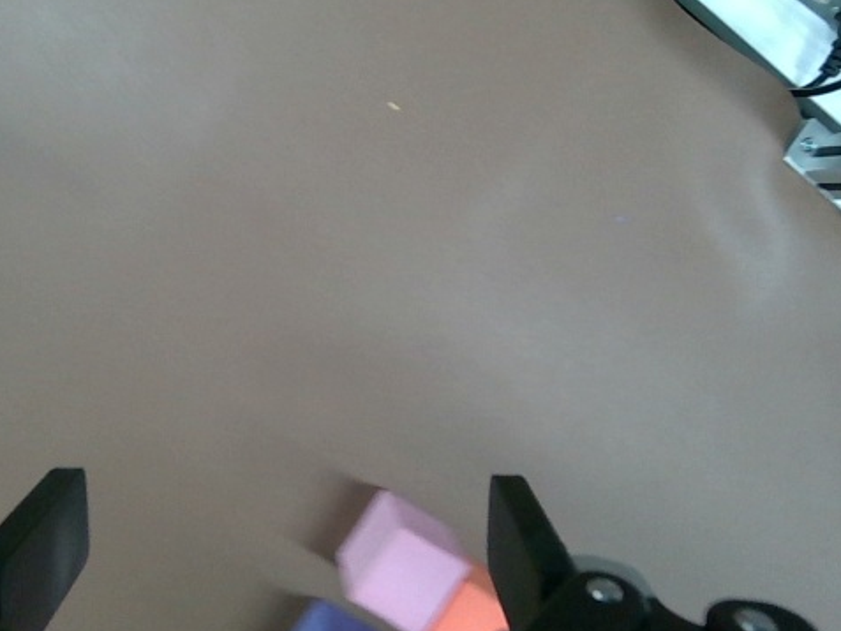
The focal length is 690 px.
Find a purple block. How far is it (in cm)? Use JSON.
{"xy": [402, 563], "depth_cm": 46.5}
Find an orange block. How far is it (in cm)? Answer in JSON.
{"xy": [473, 619], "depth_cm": 47.5}
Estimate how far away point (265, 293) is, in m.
0.502
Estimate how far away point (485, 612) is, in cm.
47.5
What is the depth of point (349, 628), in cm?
51.0
